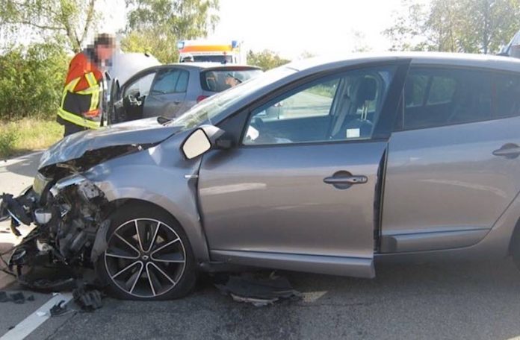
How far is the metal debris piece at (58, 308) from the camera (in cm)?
332.6
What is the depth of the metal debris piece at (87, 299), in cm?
341.0
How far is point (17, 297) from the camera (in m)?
3.514
